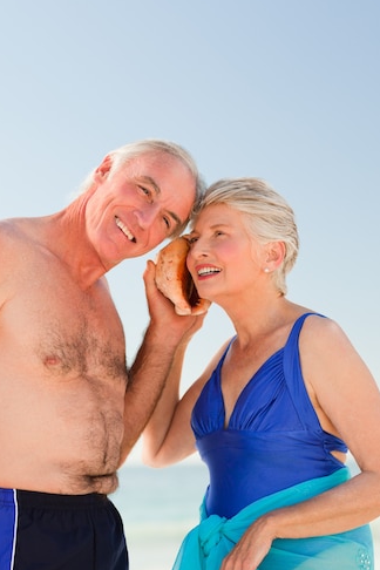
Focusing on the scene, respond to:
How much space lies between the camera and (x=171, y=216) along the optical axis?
3807 mm

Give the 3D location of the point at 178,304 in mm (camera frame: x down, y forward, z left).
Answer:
(81, 3927, 47)

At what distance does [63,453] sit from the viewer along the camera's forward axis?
326 cm

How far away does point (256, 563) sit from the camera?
3.03 meters

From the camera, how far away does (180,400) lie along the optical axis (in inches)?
156

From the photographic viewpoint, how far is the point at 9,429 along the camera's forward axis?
3.17 meters

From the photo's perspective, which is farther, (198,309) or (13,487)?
(198,309)

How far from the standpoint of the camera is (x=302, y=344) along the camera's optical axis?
3343 millimetres

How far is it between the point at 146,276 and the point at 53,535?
48.7 inches

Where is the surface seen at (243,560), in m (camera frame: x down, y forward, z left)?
(0.89, 3.05, -0.17)

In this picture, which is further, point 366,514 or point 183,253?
point 183,253

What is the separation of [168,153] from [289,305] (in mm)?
826

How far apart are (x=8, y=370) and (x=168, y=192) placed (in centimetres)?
102

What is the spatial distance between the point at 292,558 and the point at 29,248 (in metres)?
1.45

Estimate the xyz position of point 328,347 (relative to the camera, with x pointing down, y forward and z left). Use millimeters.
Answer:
(219, 3259, -485)

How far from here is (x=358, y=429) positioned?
124 inches

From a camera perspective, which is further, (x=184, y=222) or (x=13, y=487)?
(x=184, y=222)

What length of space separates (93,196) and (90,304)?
0.48 meters

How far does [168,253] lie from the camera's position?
3789 mm

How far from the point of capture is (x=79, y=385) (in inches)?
133

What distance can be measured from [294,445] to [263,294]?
2.01 ft
